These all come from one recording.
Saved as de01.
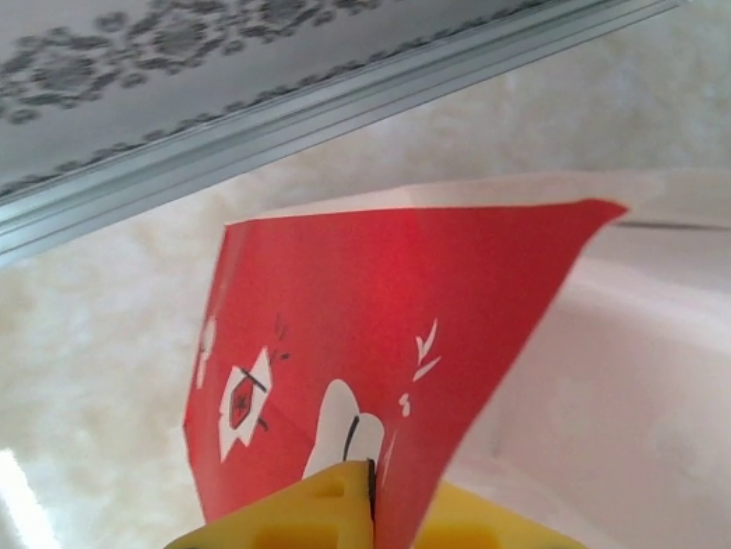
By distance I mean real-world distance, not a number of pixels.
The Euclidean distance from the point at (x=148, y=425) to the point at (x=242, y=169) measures 0.170 metres.
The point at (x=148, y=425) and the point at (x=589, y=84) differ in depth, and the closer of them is the point at (x=148, y=425).
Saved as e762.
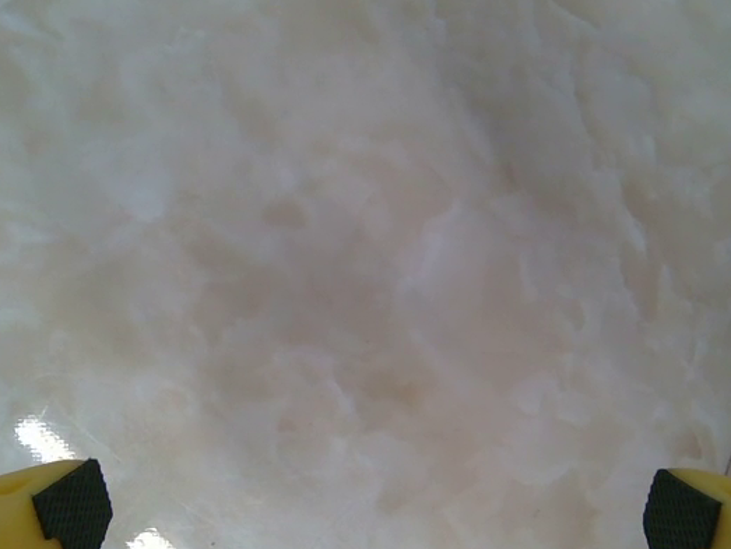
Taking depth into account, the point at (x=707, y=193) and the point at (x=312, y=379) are 0.164 metres apart.
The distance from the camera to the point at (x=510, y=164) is 0.195 metres.
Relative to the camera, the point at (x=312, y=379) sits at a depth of 0.179 metres.
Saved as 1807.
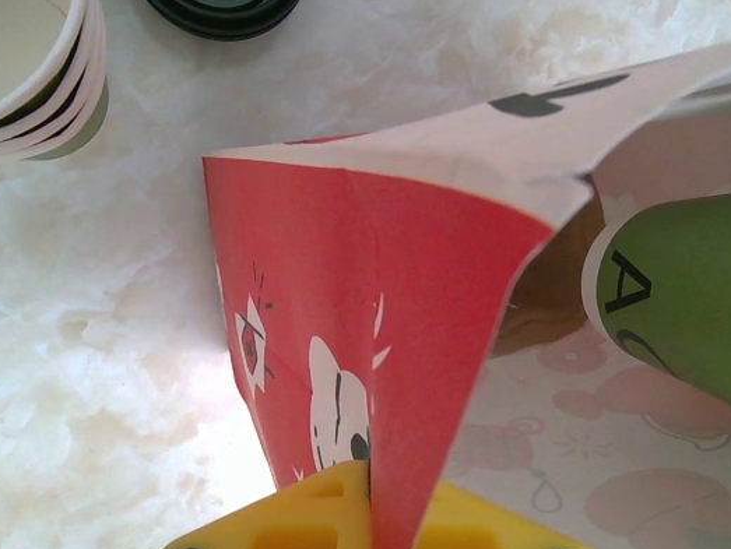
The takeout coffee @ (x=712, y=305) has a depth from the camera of 0.150 metres.
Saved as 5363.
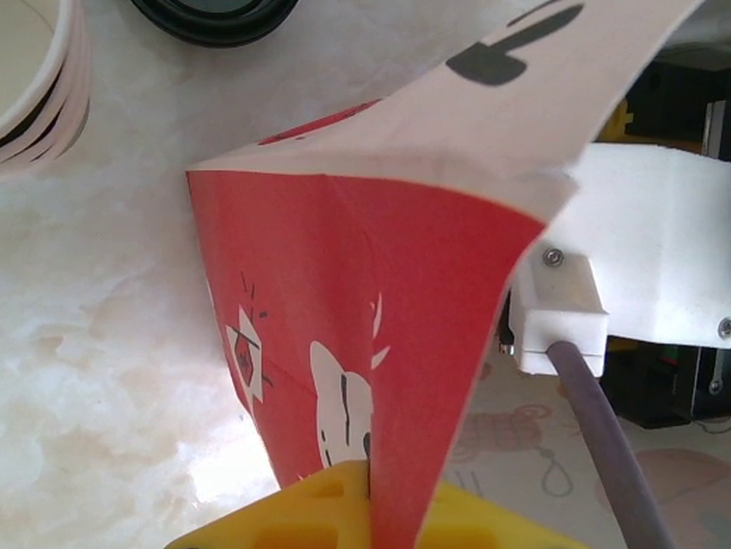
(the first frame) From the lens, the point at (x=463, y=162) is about 0.396 metres away.
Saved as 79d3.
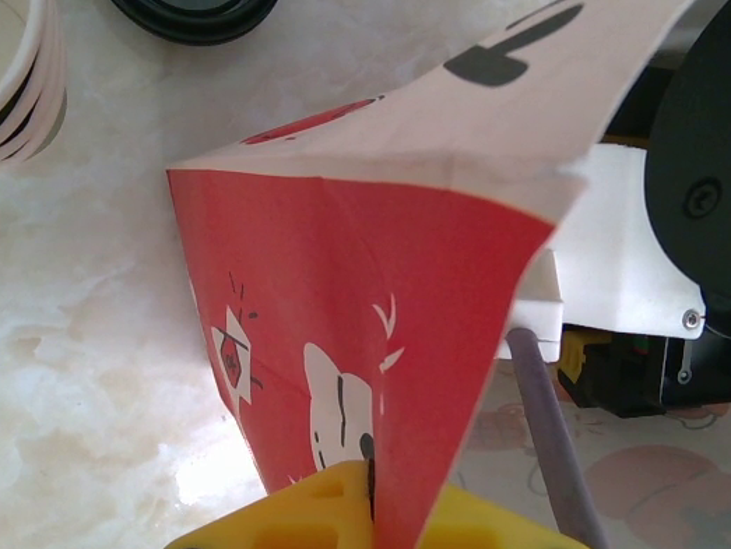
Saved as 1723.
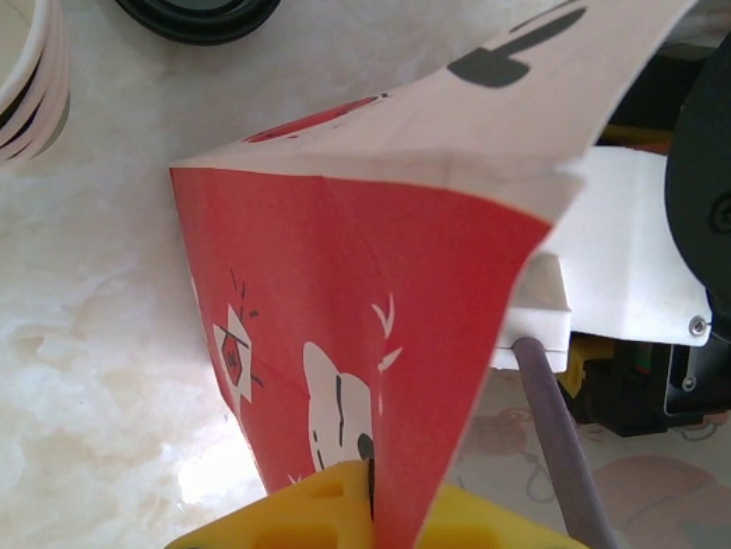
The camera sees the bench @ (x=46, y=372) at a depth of 0.265 metres.
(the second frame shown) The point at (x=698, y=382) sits 0.202 metres from the camera.
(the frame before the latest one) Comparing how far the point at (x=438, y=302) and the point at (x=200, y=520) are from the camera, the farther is the point at (x=200, y=520).
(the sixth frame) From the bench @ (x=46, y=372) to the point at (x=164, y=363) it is 0.054 metres.
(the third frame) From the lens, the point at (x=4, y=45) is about 0.215 metres away.
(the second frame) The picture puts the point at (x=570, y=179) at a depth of 0.199 metres.
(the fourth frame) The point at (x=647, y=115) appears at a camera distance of 0.181 metres.
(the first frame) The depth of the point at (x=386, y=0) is 0.354 metres.
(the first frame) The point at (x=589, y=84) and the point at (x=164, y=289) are 0.350 metres apart.
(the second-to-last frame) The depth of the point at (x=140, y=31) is 0.265 metres.
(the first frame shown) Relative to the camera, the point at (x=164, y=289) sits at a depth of 0.337 metres.
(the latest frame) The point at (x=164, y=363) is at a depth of 0.286 metres.
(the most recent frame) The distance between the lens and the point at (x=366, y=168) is 0.074 metres.
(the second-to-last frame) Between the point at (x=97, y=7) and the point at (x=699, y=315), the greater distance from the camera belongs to the point at (x=97, y=7).
